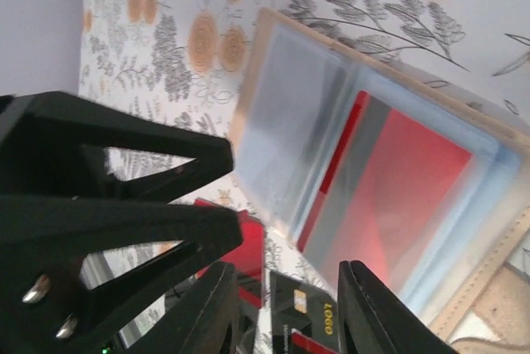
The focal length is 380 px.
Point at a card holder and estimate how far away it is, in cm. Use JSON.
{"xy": [486, 191], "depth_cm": 12.5}
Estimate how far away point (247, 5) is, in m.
0.23
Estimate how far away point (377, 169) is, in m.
0.15
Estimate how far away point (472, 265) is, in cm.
12.8
